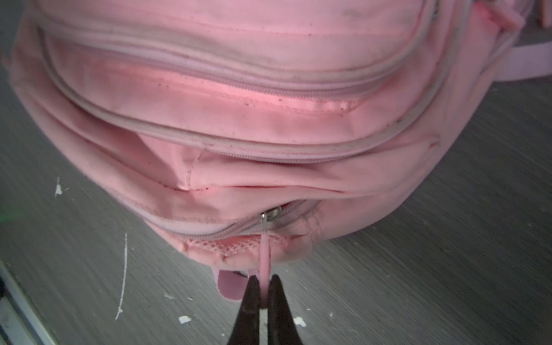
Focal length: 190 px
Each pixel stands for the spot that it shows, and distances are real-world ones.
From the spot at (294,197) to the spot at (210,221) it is 5 centimetres.
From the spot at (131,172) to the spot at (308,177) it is 10 centimetres.
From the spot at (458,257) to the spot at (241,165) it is 18 centimetres.
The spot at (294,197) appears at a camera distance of 11 centimetres.
